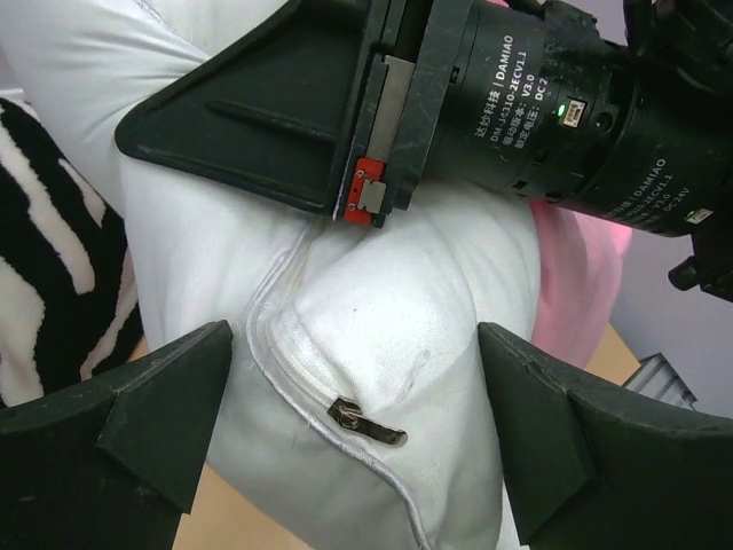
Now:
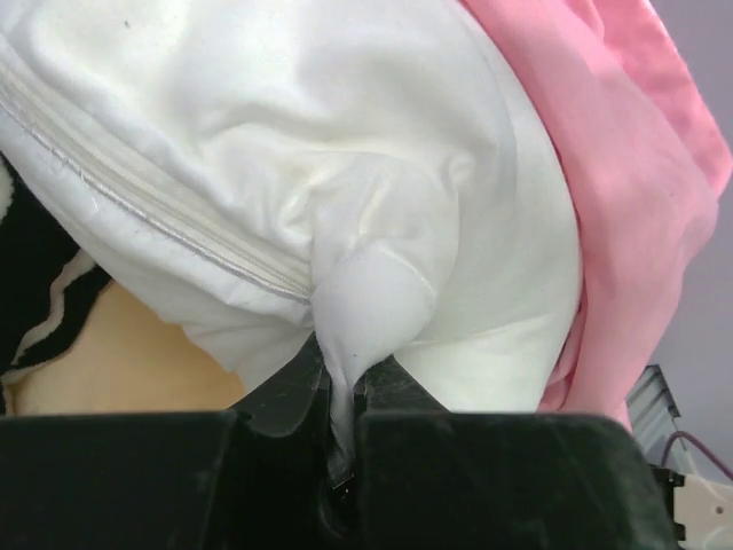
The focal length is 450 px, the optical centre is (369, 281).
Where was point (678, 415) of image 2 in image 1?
[695, 400]
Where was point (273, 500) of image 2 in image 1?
on the gripper
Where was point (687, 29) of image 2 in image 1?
hidden
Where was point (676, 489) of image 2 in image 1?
hidden
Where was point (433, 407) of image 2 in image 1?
on the gripper
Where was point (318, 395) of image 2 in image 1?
on the gripper
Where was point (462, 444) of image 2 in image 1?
on the gripper
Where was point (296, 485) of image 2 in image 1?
on the gripper
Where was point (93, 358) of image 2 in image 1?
hidden
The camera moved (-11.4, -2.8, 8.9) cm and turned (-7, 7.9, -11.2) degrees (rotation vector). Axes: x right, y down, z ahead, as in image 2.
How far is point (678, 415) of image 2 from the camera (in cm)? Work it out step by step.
In image 1: (695, 400)
Lens distortion: small
Without the rotation = (695, 400) rotated by (7, -7.9, 11.2) degrees = (581, 384)
Disparity in x = 581 − 678 = -97 px
Pixels from centre = 581 − 369 = 212 px
Depth = (focal length × move right − pixels from centre × move ahead) ÷ disparity = (450 × (-11.4) − 212 × 8.9) ÷ (-97) = (-5130 − 1886.8) ÷ (-97) = -7016.8 ÷ (-97) = 72.3 cm
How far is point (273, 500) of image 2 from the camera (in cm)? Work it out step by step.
In image 1: it moves with the camera, so can't triangulate
Estimated depth ≈ 5.5 cm
